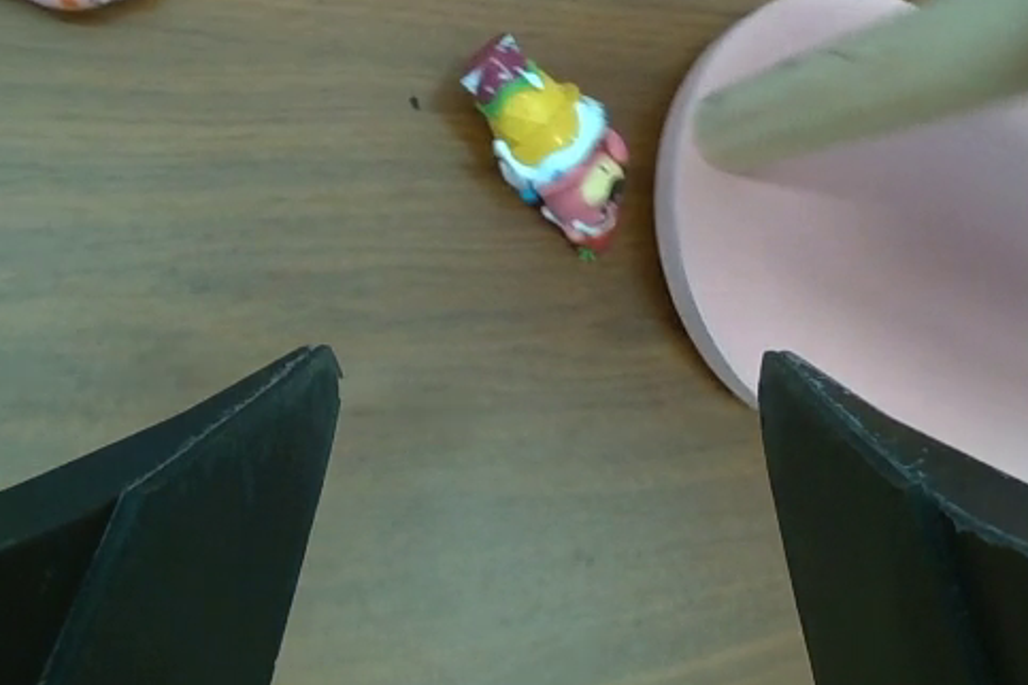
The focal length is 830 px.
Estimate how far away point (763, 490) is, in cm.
32.3
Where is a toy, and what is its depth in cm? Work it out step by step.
Pixel: (558, 149)
Opposite edges: (469, 66), (617, 204)
Size in the image = sqrt((617 - 469)**2 + (204 - 66)**2) = 202 px
Actual size ~ 6.7 cm
Distance from the camera = focal length * actual size / size in the image = 830 * 6.7 / 202 = 27.5 cm
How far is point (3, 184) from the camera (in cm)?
23.3
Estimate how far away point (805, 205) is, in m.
0.307
